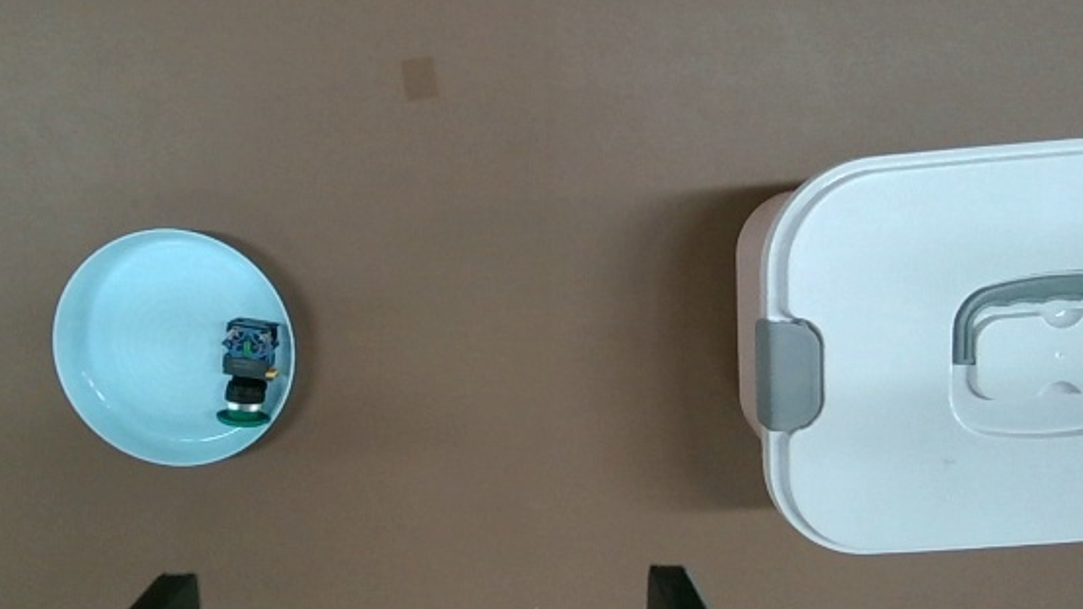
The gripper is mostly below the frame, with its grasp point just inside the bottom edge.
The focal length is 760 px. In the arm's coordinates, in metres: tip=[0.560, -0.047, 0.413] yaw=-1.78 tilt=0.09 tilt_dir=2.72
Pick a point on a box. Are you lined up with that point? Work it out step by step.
Box: at (881, 326)
Where the gripper would land: (473, 279)
Gap right in the picture ≈ 0.234 m
Gap up in the picture ≈ -0.006 m
Picture right, in the arm's axes = (cos(yaw), sin(yaw)) = (cos(-1.78), sin(-1.78)) = (-0.208, -0.978)
Picture up, in the arm's axes = (-sin(yaw), cos(yaw)) = (0.978, -0.208)
Move = gap right * picture right + gap up * picture up = 0.234 * (-0.208, -0.978) + (-0.006) * (0.978, -0.208) = (-0.055, -0.228) m
Goal = tip + move = (0.560, -0.047) + (-0.055, -0.228) = (0.505, -0.275) m
Distance to move = sqrt((-0.055)^2 + (-0.228)^2) = 0.235 m
Lined up (within 0.02 m)? 0.235 >= 0.02, so no
